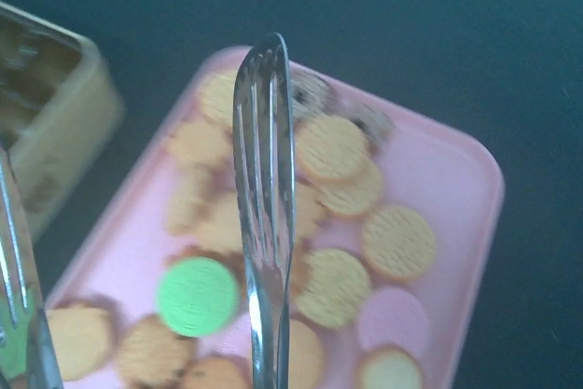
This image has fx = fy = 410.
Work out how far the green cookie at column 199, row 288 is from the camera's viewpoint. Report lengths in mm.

218 millimeters

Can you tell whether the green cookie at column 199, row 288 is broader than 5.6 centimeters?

No

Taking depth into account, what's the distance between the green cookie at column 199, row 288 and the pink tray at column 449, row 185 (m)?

0.179 meters

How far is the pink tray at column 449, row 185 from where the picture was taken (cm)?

27.4 centimeters

